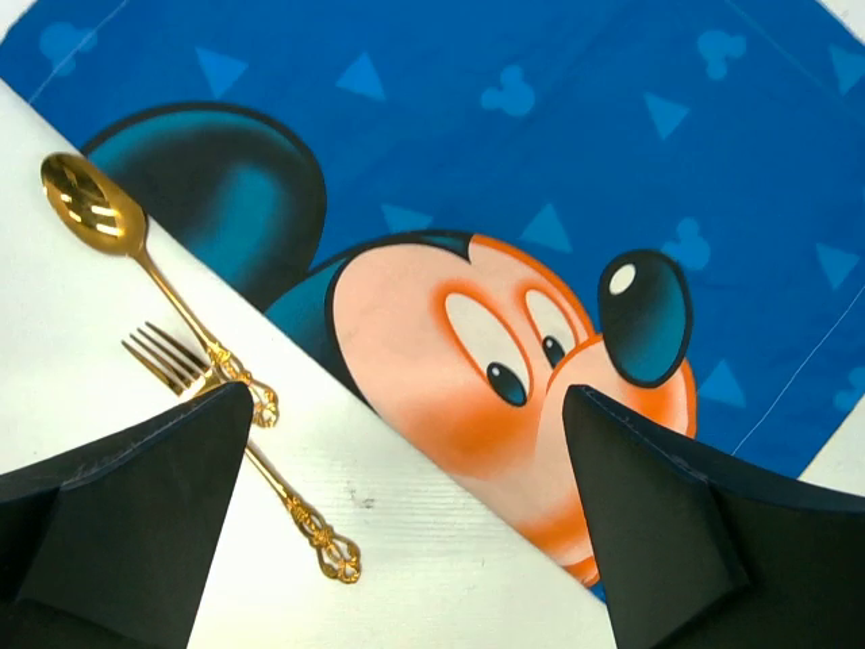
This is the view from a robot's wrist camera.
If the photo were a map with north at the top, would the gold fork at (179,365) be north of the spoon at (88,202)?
no
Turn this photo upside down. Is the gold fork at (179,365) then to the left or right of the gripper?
right
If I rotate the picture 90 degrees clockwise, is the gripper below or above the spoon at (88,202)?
below
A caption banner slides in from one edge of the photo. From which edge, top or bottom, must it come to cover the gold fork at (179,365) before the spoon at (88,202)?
bottom
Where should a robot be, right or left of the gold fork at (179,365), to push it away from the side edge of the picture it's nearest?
left
